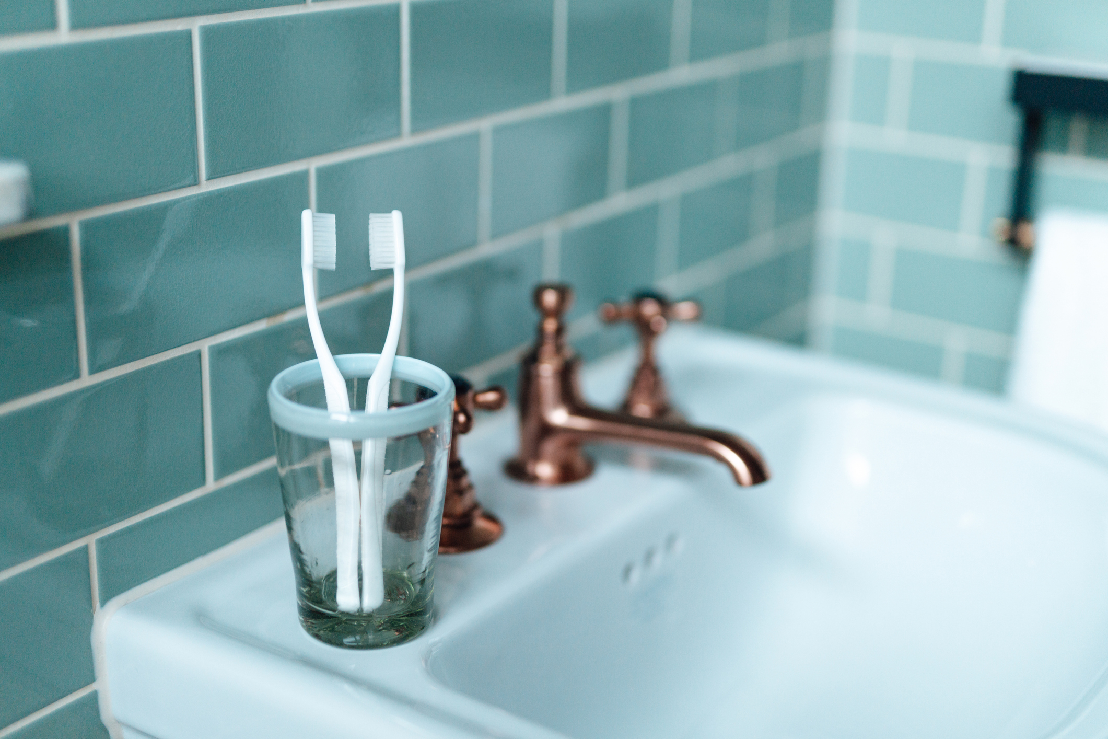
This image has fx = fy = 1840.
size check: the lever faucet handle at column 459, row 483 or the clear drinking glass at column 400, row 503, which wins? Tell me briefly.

Larger one: the clear drinking glass.

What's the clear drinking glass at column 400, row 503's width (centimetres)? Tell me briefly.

Close to 7.4 cm.

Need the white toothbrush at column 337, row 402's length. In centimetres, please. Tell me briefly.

Roughly 18.4 cm at its longest.

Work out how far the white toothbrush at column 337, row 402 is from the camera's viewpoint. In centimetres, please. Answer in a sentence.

I'd estimate 83.6 cm.

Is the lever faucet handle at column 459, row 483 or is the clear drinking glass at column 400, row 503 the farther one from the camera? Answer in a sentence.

The lever faucet handle is further away.

